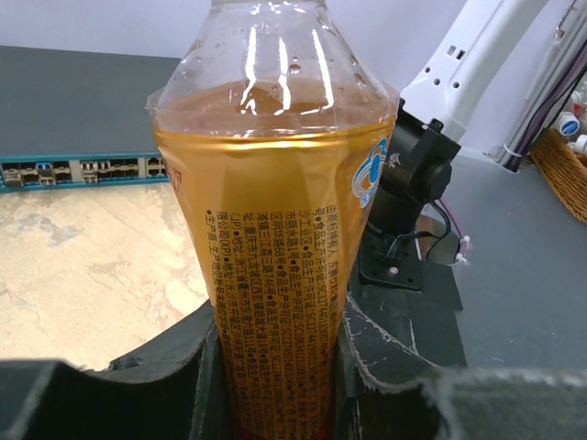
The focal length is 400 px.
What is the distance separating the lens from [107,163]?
43.6 cm

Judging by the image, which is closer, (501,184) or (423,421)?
(423,421)

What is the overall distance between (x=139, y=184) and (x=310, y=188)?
1.432 feet

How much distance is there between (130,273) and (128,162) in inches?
5.59

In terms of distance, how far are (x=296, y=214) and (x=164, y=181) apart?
17.07 inches

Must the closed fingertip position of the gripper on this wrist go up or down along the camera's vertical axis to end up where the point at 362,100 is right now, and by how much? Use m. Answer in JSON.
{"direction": "up", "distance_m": 0.049}

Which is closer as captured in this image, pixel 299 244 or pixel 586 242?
pixel 299 244

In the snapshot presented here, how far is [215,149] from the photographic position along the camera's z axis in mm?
74

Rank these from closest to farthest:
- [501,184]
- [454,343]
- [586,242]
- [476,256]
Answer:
1. [454,343]
2. [476,256]
3. [586,242]
4. [501,184]

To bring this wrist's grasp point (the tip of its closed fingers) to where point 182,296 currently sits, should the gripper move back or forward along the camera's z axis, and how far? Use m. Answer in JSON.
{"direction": "forward", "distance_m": 0.215}

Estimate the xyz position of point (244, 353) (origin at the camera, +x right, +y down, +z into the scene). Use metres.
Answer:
(-0.011, 0.031, 0.092)

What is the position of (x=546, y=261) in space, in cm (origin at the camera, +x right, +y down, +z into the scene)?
(33.2, 5.5, 50.3)

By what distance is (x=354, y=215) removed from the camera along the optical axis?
8.5cm

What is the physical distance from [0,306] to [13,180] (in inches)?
5.89

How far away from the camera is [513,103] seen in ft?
2.150

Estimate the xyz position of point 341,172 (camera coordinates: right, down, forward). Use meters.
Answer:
(0.009, -0.009, 0.077)

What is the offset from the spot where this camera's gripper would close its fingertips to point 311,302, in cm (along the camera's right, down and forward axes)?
(0.6, -0.7, -6.1)

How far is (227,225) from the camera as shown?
80mm

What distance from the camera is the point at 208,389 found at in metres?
0.087

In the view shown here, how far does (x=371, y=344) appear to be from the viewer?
0.086 metres

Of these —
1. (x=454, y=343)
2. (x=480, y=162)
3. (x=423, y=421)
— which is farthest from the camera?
(x=480, y=162)

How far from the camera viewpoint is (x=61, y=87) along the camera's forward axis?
20.37 inches

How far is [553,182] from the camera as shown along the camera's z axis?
0.657 meters

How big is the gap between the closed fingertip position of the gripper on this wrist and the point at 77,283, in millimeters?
277

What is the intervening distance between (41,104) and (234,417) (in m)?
0.505

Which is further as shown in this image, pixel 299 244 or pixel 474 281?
pixel 474 281
